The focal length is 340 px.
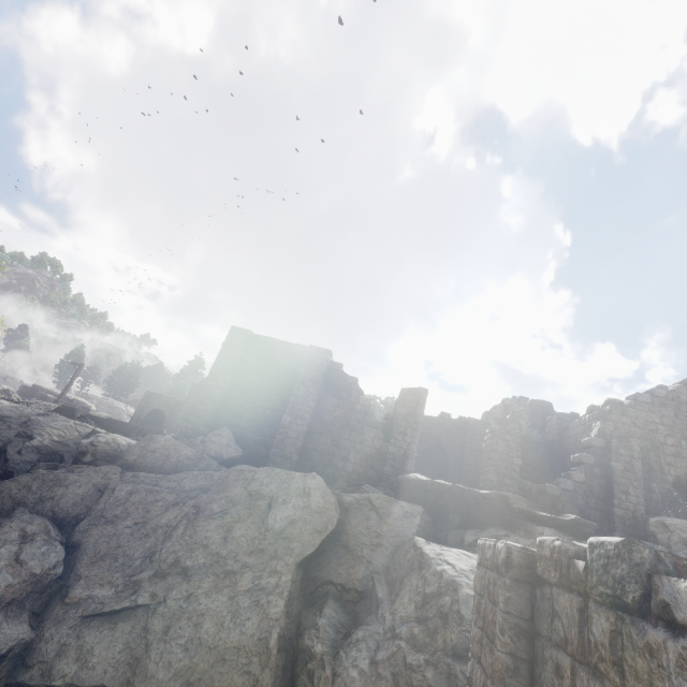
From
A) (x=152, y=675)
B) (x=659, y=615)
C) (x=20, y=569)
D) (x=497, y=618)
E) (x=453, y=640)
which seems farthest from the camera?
(x=20, y=569)

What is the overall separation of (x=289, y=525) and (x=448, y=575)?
4.93 metres

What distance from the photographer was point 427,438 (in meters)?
21.6

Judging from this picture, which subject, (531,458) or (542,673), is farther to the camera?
(531,458)

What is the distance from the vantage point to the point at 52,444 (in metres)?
16.1

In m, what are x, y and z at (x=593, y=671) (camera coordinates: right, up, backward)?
(1.87, -2.46, -2.58)

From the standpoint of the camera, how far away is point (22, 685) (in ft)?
26.5

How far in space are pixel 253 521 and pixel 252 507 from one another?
54cm

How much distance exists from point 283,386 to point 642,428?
17.8 meters

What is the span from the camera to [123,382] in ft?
236

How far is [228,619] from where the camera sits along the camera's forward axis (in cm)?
845

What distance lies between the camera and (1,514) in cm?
1211

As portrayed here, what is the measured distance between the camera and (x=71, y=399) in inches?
1587

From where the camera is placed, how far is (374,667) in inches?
266

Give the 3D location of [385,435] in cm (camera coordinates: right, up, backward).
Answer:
(269, -582, -2180)

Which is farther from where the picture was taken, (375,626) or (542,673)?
(375,626)

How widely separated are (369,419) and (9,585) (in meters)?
13.3

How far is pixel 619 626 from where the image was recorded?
240cm

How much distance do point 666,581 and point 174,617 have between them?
34.8 ft

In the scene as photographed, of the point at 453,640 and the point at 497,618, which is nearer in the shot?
the point at 497,618

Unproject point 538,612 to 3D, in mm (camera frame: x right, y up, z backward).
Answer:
(2041, -2816, -3598)

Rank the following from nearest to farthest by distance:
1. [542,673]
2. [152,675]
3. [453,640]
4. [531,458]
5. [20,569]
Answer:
1. [542,673]
2. [453,640]
3. [152,675]
4. [20,569]
5. [531,458]

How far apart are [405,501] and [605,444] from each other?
36.2 feet
